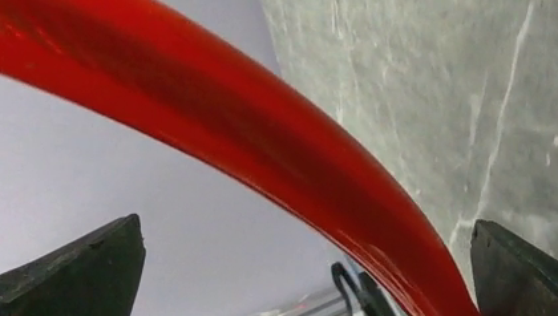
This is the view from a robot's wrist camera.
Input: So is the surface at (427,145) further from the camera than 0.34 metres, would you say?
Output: No
